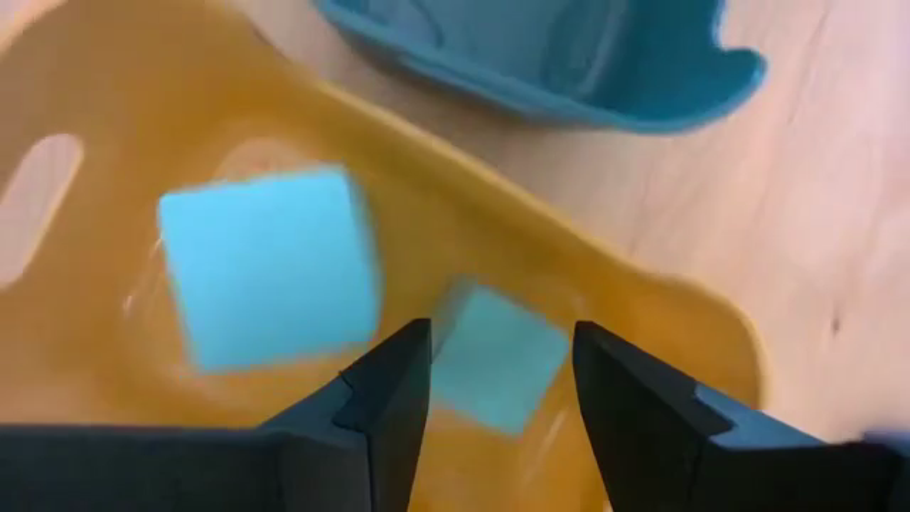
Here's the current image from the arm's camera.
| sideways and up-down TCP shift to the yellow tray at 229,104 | 7.9 cm left, 5.3 cm up |
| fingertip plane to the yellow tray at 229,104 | 4.8 cm |
